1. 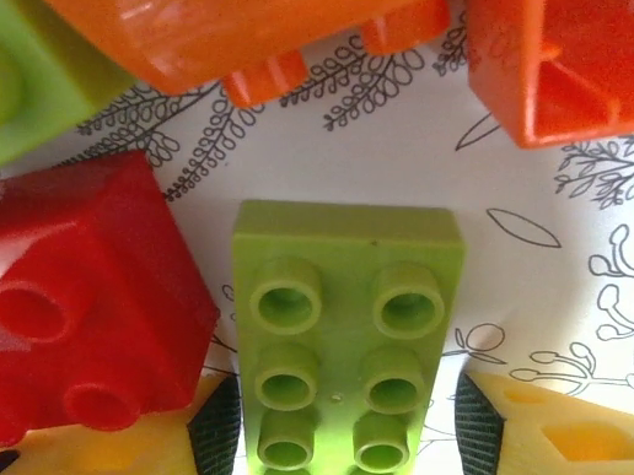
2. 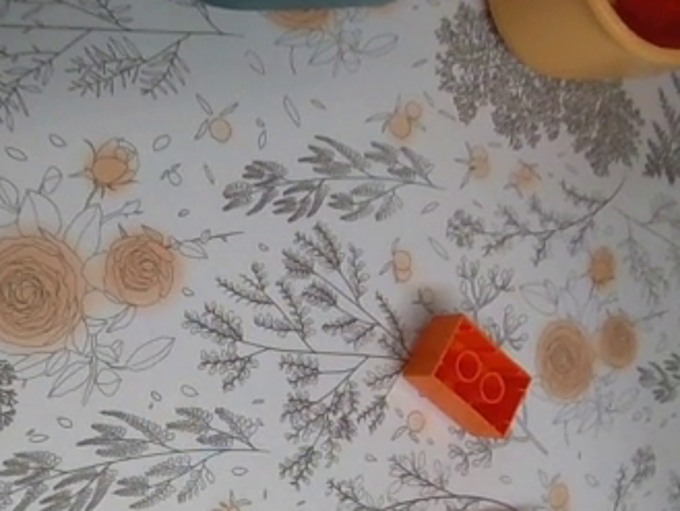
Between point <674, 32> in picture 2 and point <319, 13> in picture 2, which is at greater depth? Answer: point <674, 32> in picture 2
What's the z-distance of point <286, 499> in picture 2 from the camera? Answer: 309 millimetres
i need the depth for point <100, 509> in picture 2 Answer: 268 millimetres
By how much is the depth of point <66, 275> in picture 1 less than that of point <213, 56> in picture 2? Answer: 261 millimetres
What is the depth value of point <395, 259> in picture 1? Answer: 64 millimetres
